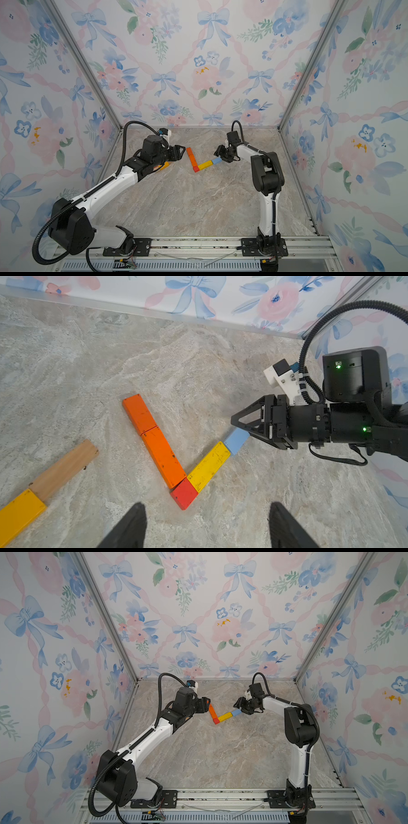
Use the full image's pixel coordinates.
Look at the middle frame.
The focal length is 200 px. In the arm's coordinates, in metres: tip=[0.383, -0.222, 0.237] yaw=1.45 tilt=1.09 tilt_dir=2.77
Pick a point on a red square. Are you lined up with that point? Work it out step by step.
Red square: pixel (183, 493)
Where the gripper would land, going straight down: (137, 524)
Offset right in the picture ≈ 0.058 m
Offset up in the picture ≈ 0.038 m
Picture right, in the arm's axes = (cos(yaw), sin(yaw)) = (cos(1.45), sin(1.45)) = (0.121, 0.993)
Picture up, in the arm's axes = (-sin(yaw), cos(yaw)) = (-0.993, 0.121)
Move = offset right × picture right + offset up × picture up = 0.058 × (0.121, 0.993) + 0.038 × (-0.993, 0.121) = (-0.031, 0.062) m
Goal = tip + move = (0.383, -0.222) + (-0.031, 0.062) = (0.352, -0.160) m
Distance to move = √((-0.031)² + 0.062²) = 0.069 m
Lined up (within 0.02 m)? 0.069 ≥ 0.02, so no
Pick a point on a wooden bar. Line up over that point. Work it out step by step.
Wooden bar: pixel (64, 468)
Where the gripper would land, going straight down: (137, 524)
Offset right in the picture ≈ -0.100 m
Offset up in the picture ≈ 0.055 m
Picture right, in the arm's axes = (cos(yaw), sin(yaw)) = (cos(1.45), sin(1.45)) = (0.121, 0.993)
Picture up, in the arm's axes = (-sin(yaw), cos(yaw)) = (-0.993, 0.121)
Move = offset right × picture right + offset up × picture up = -0.100 × (0.121, 0.993) + 0.055 × (-0.993, 0.121) = (-0.067, -0.093) m
Goal = tip + move = (0.383, -0.222) + (-0.067, -0.093) = (0.316, -0.315) m
Distance to move = √((-0.067)² + (-0.093)²) = 0.115 m
Lined up to begin with (within 0.02 m)? 0.115 ≥ 0.02, so no
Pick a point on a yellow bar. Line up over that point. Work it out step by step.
Yellow bar: pixel (2, 524)
Where the gripper would land, going straight down: (137, 524)
Offset right in the picture ≈ -0.137 m
Offset up in the picture ≈ -0.001 m
Picture right, in the arm's axes = (cos(yaw), sin(yaw)) = (cos(1.45), sin(1.45)) = (0.121, 0.993)
Picture up, in the arm's axes = (-sin(yaw), cos(yaw)) = (-0.993, 0.121)
Move = offset right × picture right + offset up × picture up = -0.137 × (0.121, 0.993) + (-0.001) × (-0.993, 0.121) = (-0.016, -0.136) m
Goal = tip + move = (0.383, -0.222) + (-0.016, -0.136) = (0.367, -0.358) m
Distance to move = √((-0.016)² + (-0.136)²) = 0.137 m
Lined up to begin with (within 0.02 m)? 0.137 ≥ 0.02, so no
